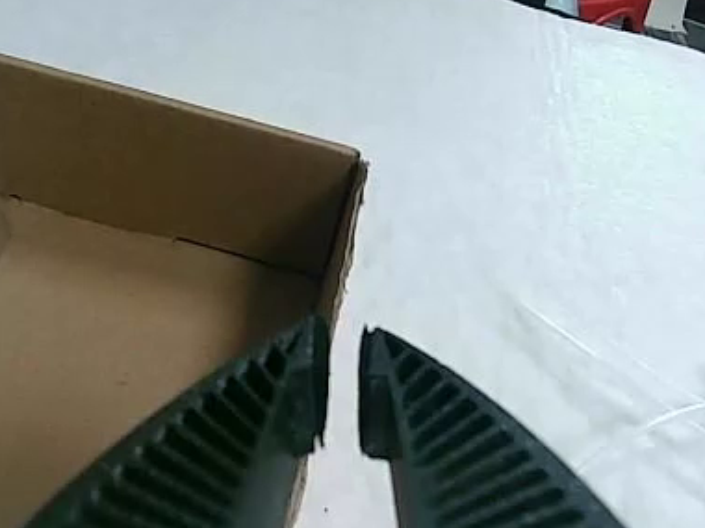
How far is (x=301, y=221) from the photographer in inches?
10.09

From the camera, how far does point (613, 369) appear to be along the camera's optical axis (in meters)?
0.280

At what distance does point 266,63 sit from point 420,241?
12.1 centimetres

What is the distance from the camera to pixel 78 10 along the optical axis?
0.374m

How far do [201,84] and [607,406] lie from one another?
204 millimetres

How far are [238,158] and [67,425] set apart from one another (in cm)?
8.5

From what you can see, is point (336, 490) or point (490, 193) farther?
point (490, 193)

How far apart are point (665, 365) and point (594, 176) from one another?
99mm

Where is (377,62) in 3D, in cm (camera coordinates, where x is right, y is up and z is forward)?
(1.2, 9.4, 38.7)

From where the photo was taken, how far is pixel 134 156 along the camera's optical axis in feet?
0.814

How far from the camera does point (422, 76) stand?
38.4 cm

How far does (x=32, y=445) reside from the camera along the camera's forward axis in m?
0.217

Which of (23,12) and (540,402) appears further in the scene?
(23,12)

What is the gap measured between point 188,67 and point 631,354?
212mm

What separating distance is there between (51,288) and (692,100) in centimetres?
31.4

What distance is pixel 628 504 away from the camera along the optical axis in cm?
24.4

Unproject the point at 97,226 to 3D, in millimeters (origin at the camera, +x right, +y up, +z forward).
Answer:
(-82, 12, 272)

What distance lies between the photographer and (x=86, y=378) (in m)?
0.233

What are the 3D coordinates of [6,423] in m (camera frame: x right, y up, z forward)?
(-0.089, -0.041, 0.220)

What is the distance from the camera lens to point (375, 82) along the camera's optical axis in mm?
374

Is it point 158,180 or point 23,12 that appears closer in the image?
point 158,180
